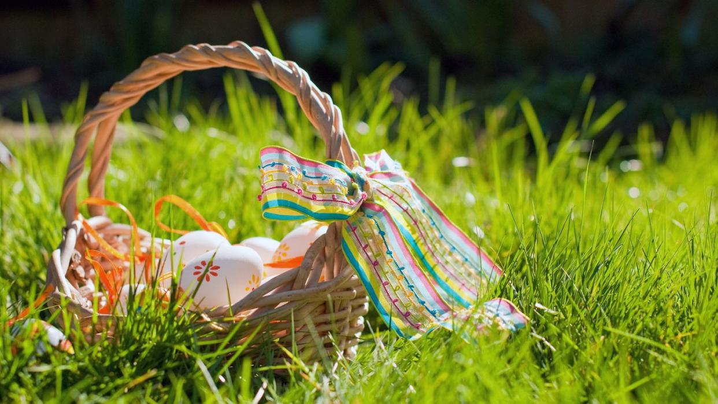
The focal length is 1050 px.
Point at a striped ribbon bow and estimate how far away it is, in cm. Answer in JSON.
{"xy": [391, 241], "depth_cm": 67.7}
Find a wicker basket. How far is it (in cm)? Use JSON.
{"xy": [270, 302], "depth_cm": 63.1}
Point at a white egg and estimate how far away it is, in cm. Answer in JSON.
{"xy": [222, 275], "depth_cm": 68.1}
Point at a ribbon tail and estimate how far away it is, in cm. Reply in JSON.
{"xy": [392, 273], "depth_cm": 67.6}
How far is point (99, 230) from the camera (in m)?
0.775
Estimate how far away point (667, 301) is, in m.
0.645
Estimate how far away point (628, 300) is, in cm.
64.2
